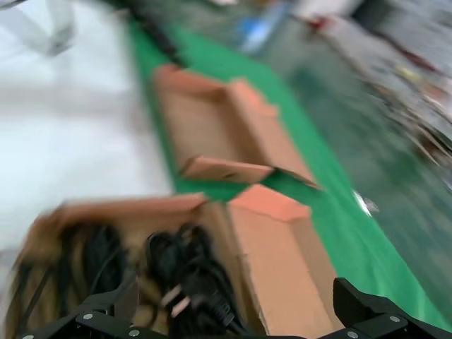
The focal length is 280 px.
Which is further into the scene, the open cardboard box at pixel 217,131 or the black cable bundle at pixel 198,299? the open cardboard box
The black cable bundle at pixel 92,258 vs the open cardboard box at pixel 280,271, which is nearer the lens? the black cable bundle
